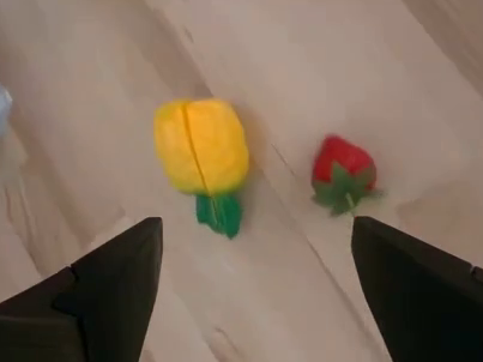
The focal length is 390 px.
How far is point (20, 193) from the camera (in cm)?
29.0
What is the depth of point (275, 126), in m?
0.224
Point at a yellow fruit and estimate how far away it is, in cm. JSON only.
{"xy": [201, 149], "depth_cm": 19.3}
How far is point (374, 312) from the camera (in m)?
0.096
